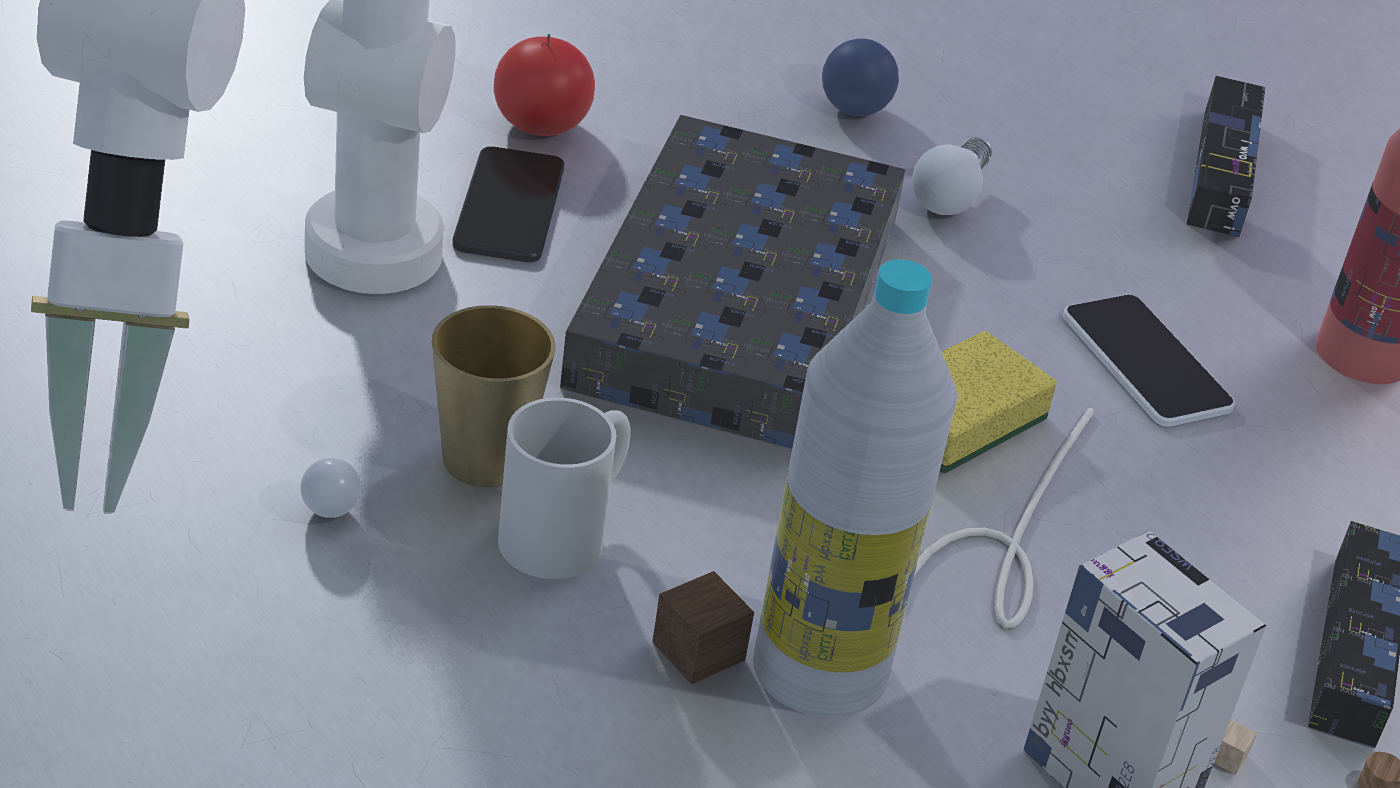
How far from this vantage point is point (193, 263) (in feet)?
5.664

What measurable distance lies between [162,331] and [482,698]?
0.307 meters

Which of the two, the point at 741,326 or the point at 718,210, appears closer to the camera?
the point at 741,326

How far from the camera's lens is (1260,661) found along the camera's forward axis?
1527mm

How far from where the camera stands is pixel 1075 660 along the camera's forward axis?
1.369 meters

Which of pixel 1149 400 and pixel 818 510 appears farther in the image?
pixel 1149 400

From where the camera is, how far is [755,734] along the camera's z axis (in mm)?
1421

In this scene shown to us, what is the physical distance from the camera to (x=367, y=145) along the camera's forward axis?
1662 millimetres

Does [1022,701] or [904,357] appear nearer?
[904,357]

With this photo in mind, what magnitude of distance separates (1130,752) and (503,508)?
431 mm

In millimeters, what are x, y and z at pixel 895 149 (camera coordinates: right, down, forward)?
(168, -210, 1970)

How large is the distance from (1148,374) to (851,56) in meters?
0.407

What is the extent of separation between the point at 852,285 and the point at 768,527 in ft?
0.764

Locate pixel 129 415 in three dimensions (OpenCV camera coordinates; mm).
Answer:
(-322, 12, 1297)

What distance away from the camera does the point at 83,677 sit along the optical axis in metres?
1.392

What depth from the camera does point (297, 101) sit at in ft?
6.289

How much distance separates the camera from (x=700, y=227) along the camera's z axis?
1.749 meters
